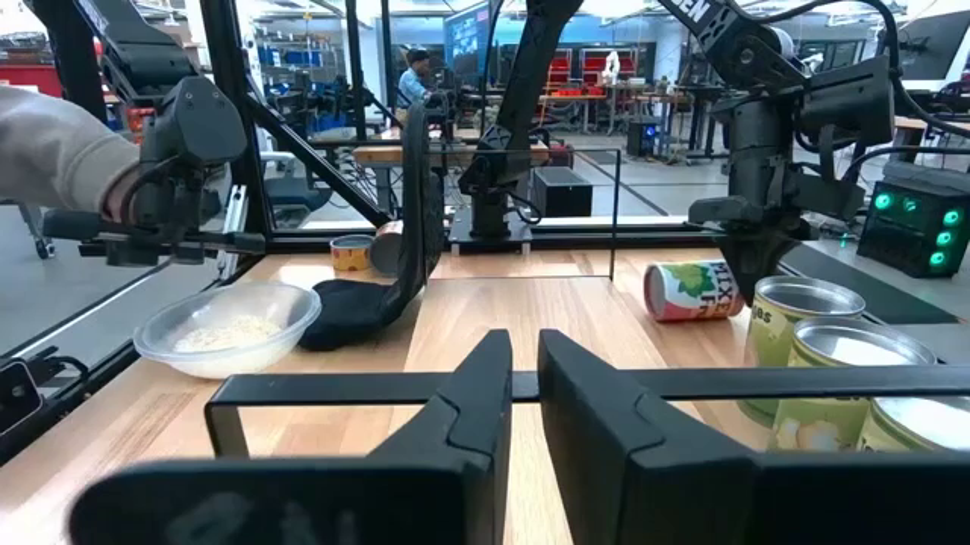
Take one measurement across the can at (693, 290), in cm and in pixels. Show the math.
True size ≈ 5.9 cm
Edge pixels: (692, 263), (695, 319)
Size in the image = √((695 - 692)² + (319 - 263)²) = 56 px
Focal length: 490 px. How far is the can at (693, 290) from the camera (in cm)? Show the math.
Depth = focal length · true size / size in the image = 490 · 5.9 / 56 = 51.6 cm
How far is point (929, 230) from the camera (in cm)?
293.3
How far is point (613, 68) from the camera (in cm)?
470.4
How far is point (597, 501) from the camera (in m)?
0.073
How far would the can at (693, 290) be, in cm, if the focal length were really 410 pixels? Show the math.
Depth = focal length · true size / size in the image = 410 · 5.9 / 56 = 43.2 cm
